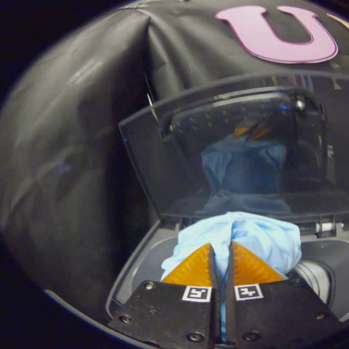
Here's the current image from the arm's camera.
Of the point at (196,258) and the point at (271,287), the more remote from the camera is the point at (196,258).
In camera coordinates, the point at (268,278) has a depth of 6 cm.
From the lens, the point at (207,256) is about 11 cm away.
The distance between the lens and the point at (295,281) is 5 cm.
